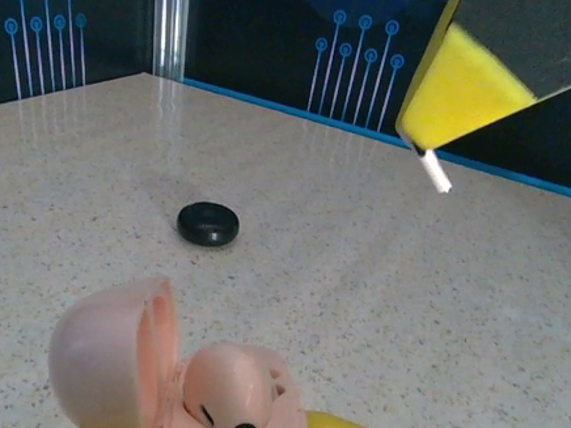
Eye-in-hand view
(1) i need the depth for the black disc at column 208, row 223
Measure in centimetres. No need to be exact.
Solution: 39 centimetres
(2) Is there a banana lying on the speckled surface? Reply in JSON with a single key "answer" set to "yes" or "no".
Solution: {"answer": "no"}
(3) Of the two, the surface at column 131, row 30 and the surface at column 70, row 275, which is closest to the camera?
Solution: the surface at column 70, row 275
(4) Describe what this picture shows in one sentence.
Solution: A speckled, light-coloured tabletop holds a smooth, rounded black object, with part of a pink plastic item at the bottom, a yellow and dark tool-like part at the upper right, and dark panels with blue circuit-style graphics behind.
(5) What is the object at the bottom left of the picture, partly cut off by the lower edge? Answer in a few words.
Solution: A pink plastic toy figure
